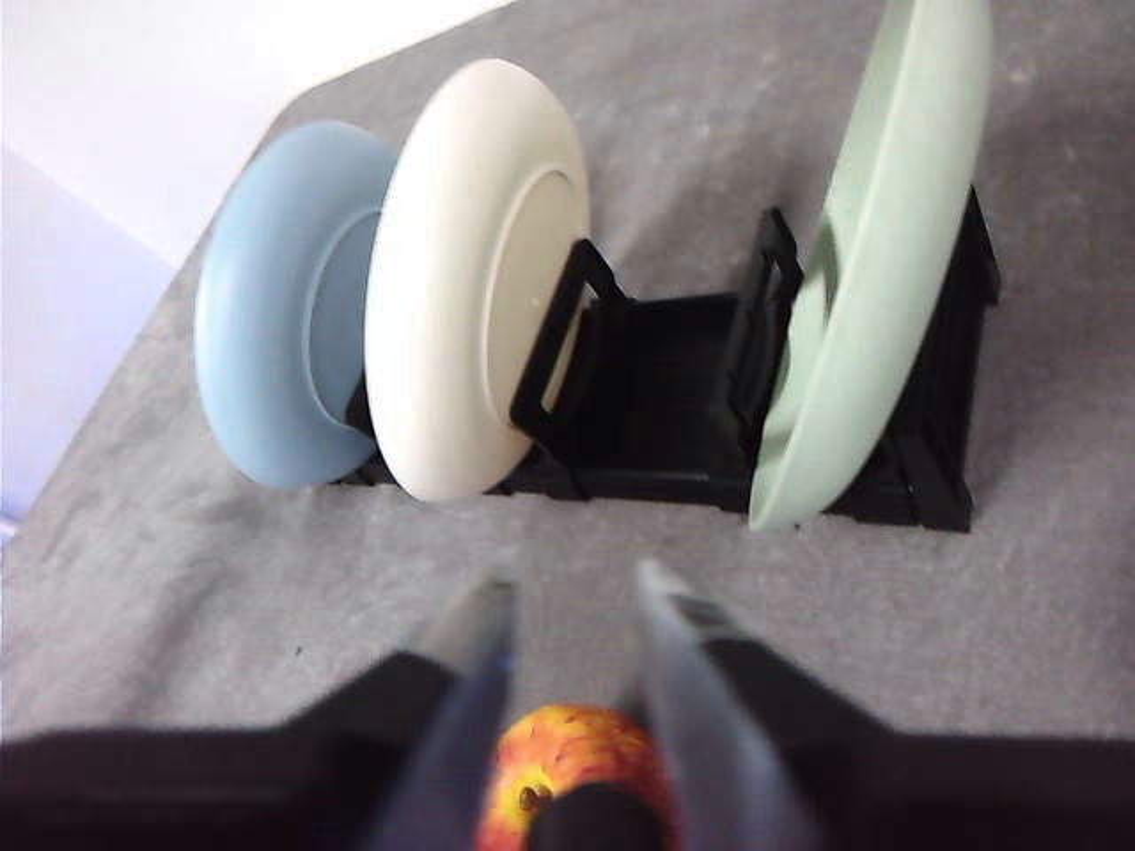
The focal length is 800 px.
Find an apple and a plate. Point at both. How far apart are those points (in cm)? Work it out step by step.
Apple: pixel (564, 745), depth ~ 27.4 cm
Plate: pixel (486, 213), depth ~ 29.7 cm
Offset across the image ~ 19.1 cm
Depth offset = 29.7 - 27.4 = 2.3 cm
Total distance = sqrt(offset across the image**2 + depth offset**2) = sqrt(19.1**2 + 2.3**2) = 19.2 cm
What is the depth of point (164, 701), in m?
0.512
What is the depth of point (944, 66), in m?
0.188
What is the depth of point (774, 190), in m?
0.452
